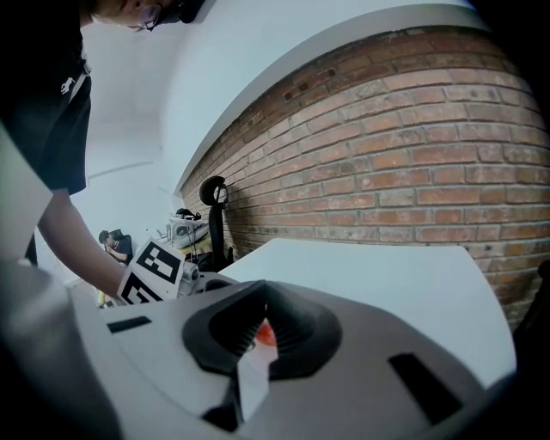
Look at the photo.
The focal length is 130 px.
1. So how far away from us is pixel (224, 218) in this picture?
Around 1.02 m.
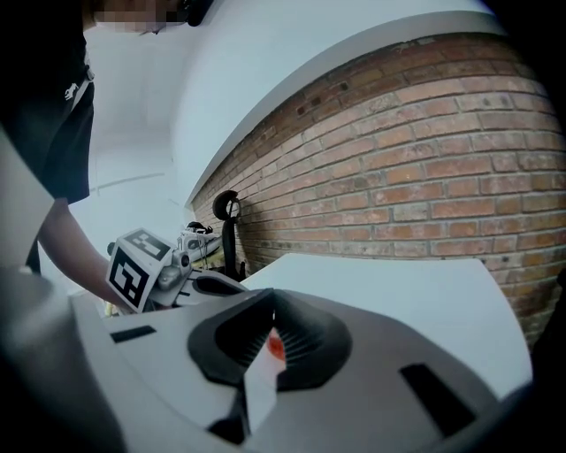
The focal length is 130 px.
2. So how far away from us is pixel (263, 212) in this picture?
Around 0.75 m.
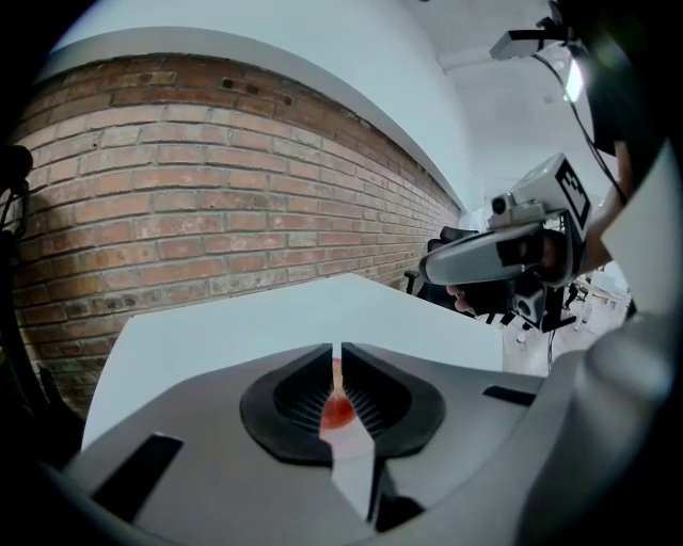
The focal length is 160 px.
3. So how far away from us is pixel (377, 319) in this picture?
Around 0.38 m.
